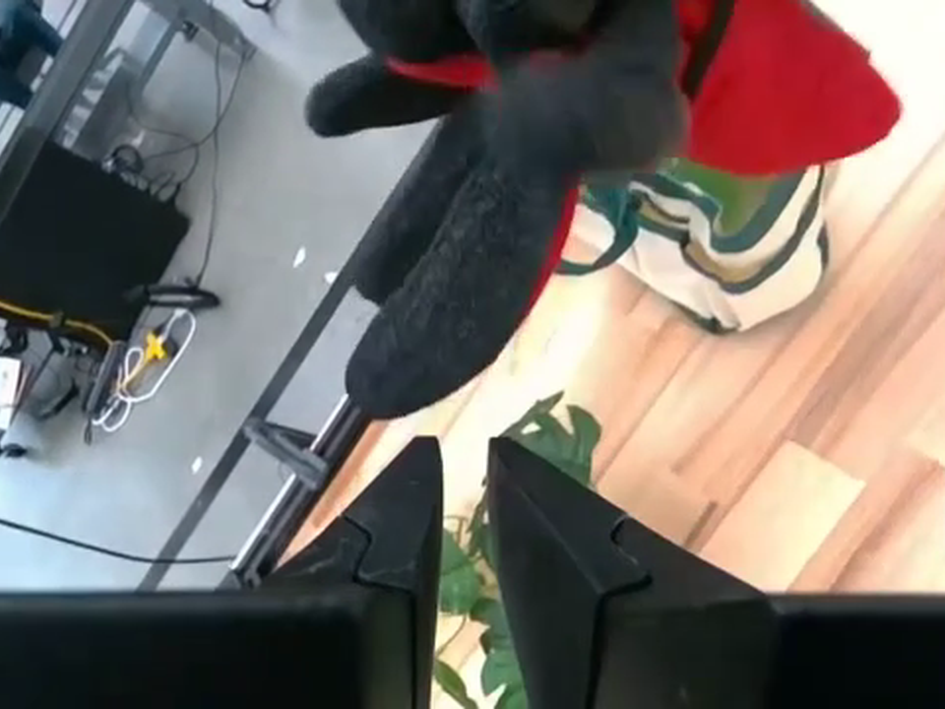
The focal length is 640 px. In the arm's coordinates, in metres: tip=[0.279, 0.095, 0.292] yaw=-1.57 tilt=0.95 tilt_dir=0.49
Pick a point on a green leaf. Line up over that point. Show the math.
Green leaf: at (457, 581)
Where the gripper would land: (737, 605)
Offset right in the picture ≈ -0.117 m
Offset up in the picture ≈ 0.010 m
Picture right, in the arm's axes = (cos(yaw), sin(yaw)) = (cos(-1.57), sin(-1.57)) = (0.001, -1.000)
Picture up, in the arm's axes = (-sin(yaw), cos(yaw)) = (1.000, 0.001)
Move = offset right × picture right + offset up × picture up = -0.117 × (0.001, -1.000) + 0.010 × (1.000, 0.001) = (0.010, 0.117) m
New position = tip + move = (0.279, 0.095) + (0.010, 0.117) = (0.289, 0.212) m
Length of the move = √(0.010² + 0.117²) = 0.117 m
Already lined up (within 0.02 m)? 0.117 ≥ 0.02, so no
